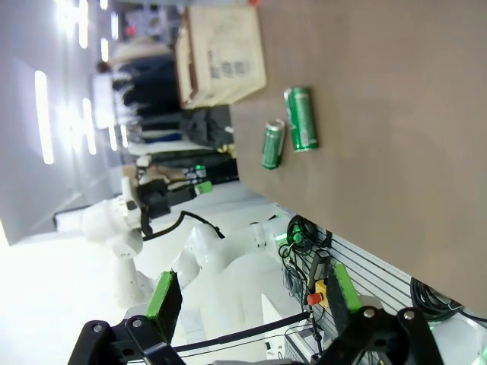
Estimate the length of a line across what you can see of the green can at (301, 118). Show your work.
Real size ≈ 5.1 cm
Opposite edges: (289, 120), (314, 117)
Size in pixels = √((314 − 289)² + (120 − 117)²) = 25 px
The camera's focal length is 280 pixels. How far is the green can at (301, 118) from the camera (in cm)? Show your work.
Distance from the camera = focal length × real size / size in pixels = 280 × 5.1 / 25 = 57.1 cm
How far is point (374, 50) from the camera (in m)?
0.350
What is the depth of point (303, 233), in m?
0.896
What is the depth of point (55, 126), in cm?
229.5
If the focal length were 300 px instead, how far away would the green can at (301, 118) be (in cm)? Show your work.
Distance from the camera = focal length × real size / size in pixels = 300 × 5.1 / 25 = 61.2 cm
